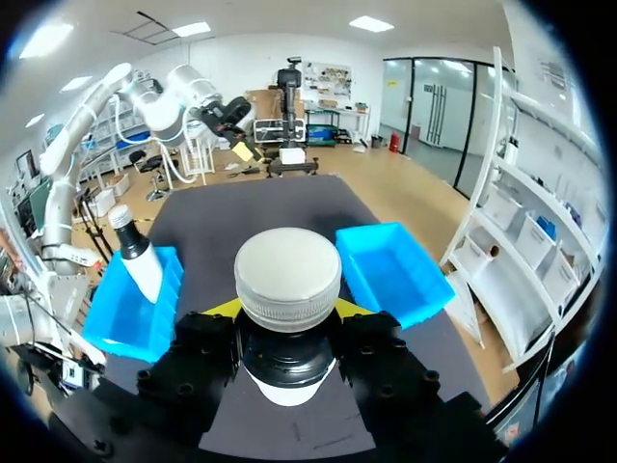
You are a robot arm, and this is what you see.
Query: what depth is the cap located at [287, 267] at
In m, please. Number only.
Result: 0.079
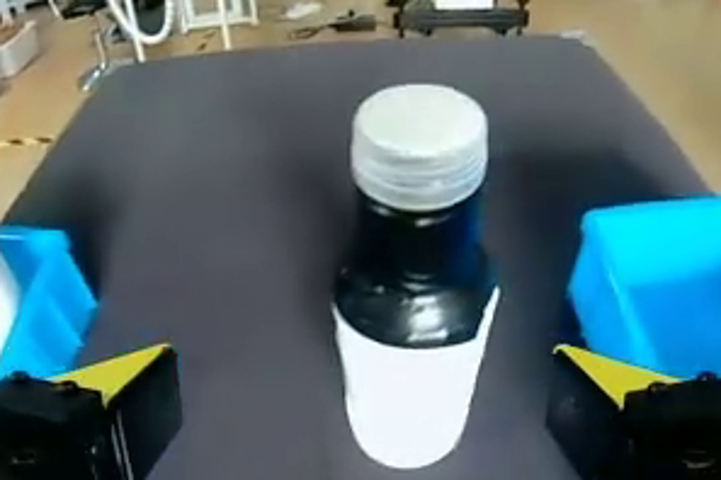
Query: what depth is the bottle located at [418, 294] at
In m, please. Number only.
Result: 0.169
